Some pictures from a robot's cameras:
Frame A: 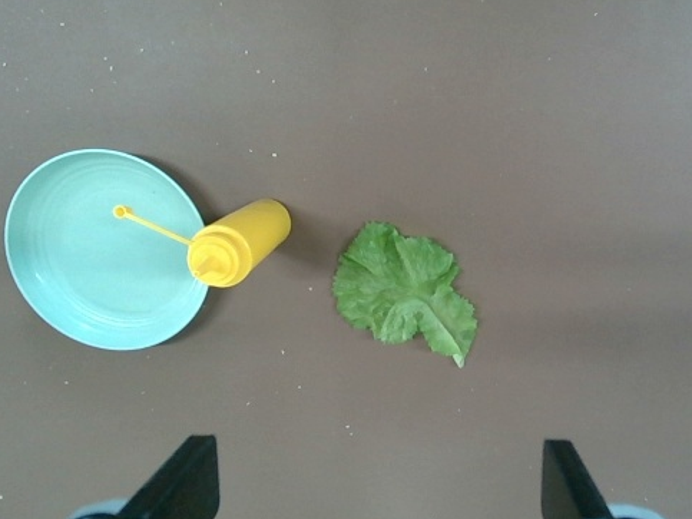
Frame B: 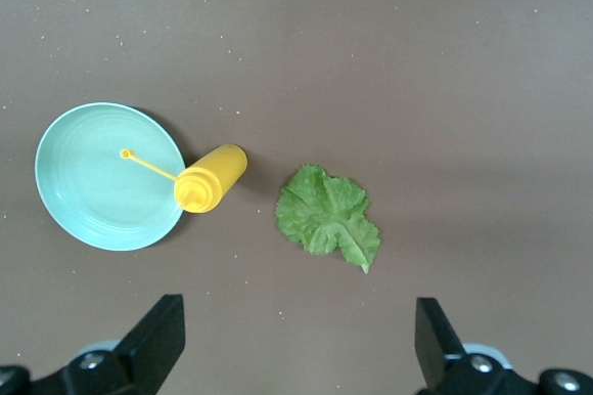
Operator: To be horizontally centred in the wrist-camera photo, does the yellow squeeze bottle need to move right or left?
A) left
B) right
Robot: B
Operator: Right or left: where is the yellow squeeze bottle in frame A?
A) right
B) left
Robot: B
